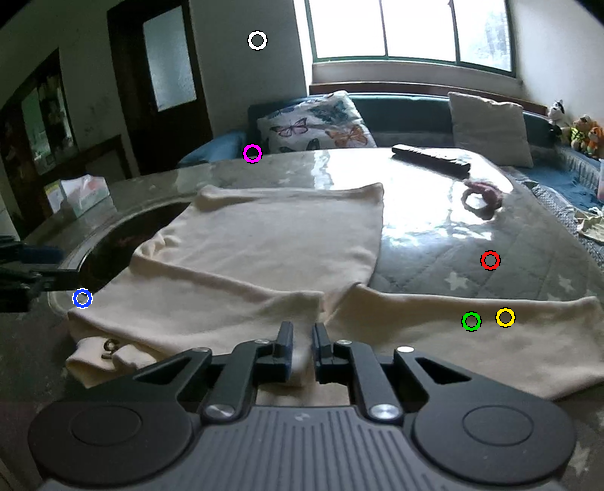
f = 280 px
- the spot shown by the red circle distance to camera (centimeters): 22.9
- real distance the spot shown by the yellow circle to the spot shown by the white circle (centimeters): 211.1
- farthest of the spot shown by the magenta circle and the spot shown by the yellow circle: spot shown by the magenta circle
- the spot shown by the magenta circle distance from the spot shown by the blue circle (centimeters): 161.2
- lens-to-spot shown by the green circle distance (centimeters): 17.1
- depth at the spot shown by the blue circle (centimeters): 26.6
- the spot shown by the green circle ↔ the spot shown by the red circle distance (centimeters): 9.6
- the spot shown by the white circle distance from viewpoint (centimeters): 149.0
